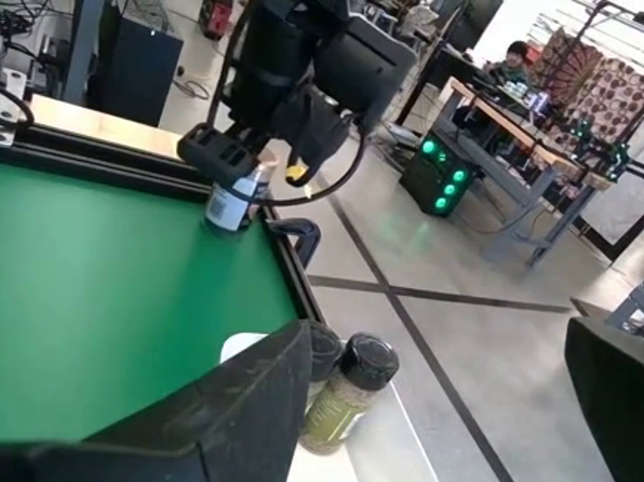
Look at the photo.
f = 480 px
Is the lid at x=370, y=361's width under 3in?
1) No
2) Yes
2
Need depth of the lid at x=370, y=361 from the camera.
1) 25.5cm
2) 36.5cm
2
